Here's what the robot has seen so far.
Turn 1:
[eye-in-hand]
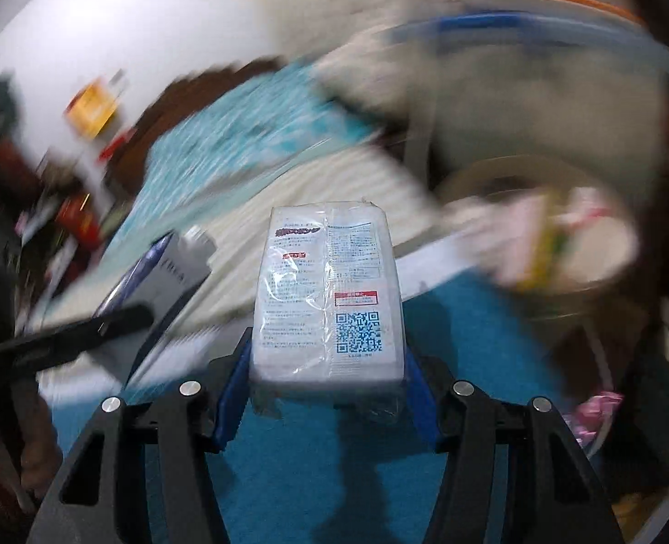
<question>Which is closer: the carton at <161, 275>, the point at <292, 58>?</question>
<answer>The carton at <161, 275> is closer.</answer>
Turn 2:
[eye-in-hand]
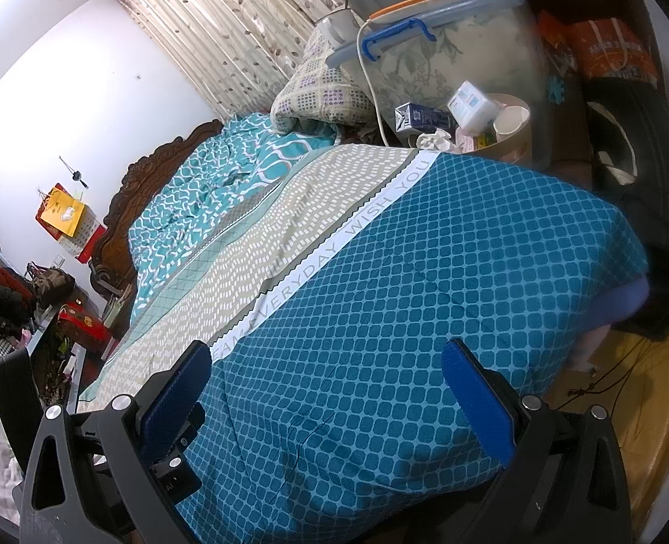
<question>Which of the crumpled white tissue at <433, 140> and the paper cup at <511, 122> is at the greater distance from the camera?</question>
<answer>The crumpled white tissue is further away.</answer>
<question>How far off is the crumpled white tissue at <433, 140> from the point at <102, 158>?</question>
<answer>Around 255.6 cm, point to point.</answer>
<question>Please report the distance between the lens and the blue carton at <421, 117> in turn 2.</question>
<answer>The depth is 39.0 cm.</answer>
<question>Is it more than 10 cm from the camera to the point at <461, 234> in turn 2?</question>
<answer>Yep.</answer>
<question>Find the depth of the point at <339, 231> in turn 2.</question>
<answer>The depth is 35.4 cm.</answer>
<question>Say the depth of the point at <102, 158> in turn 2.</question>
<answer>163.0 cm, roughly.</answer>
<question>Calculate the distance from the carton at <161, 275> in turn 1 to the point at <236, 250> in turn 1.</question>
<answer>~17.2 cm</answer>
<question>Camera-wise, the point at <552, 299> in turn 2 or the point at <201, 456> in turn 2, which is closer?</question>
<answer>The point at <552, 299> in turn 2, it seems.</answer>
